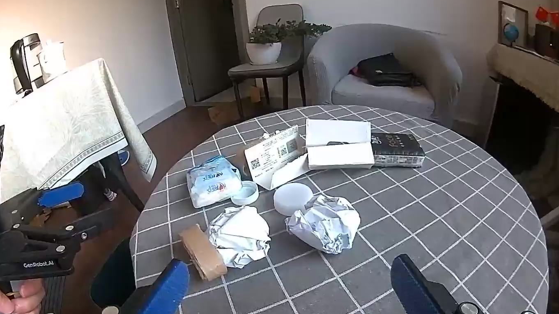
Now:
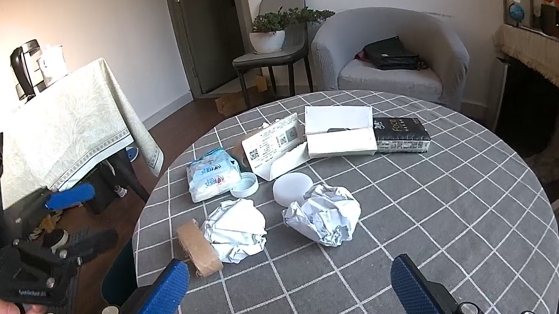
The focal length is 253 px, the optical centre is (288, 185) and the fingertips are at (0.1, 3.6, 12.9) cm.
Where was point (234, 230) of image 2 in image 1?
[239, 236]
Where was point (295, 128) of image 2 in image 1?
[296, 140]
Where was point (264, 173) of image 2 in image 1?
[265, 183]
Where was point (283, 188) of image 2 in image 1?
[283, 197]
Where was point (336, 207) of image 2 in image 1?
[338, 217]
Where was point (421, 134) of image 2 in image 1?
[416, 150]
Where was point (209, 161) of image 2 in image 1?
[211, 168]
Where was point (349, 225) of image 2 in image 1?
[350, 233]
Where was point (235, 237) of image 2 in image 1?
[240, 243]
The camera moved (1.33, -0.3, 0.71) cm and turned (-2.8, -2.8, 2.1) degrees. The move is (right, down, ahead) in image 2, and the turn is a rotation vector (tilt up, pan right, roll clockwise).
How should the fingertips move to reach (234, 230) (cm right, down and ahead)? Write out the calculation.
Match in image 1: (239, 236)
Lens distortion: small
Without the rotation = (239, 236) rotated by (2.8, 2.8, -2.1) degrees = (254, 224)
Parallax in x = 254 - 234 = 20 px
Pixels from centre = 254 - 288 = -34 px
Depth = (focal length * move right - pixels from centre * move ahead) / parallax = (253 * 1.33 - (-34) * 0.71) / 20 = (336.49 - (-24.14)) / 20 = 360.63 / 20 = 18.0 cm
Right of the camera ≈ -4.0 cm
Down from the camera ≈ 3.4 cm
From the fingertips = (right, down, depth) - fingertips = (-4.0, 3.4, 18.0) - (0.1, 3.6, 12.9) = (-4.1, -0.2, 5.1) cm
Would the fingertips close on that exact spot? no
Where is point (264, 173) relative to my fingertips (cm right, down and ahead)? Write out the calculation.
Match in image 1: (265, 183)
Lens distortion: small
Without the rotation = (265, 183) rotated by (2.8, 2.8, -2.1) degrees = (277, 171)
Parallax in x = 277 - 264 = 13 px
Pixels from centre = 277 - 288 = -11 px
Depth = (focal length * move right - pixels from centre * move ahead) / parallax = (253 * 1.33 - (-11) * 0.71) / 13 = (336.49 - (-7.81)) / 13 = 344.3 / 13 = 26.5 cm
Right of the camera = (x - centre x) * depth / focal length = (264 - 288) * 26.5 / 253 = -2.5 cm
Down from the camera = (y - centre y) * depth / focal length = (173 - 185) * 26.5 / 253 = -1.3 cm
From the fingertips = (right, down, depth) - fingertips = (-2.5, -1.3, 26.5) - (0.1, 3.6, 12.9) = (-2.6, -4.9, 13.6) cm
Would the fingertips close on that exact spot? no
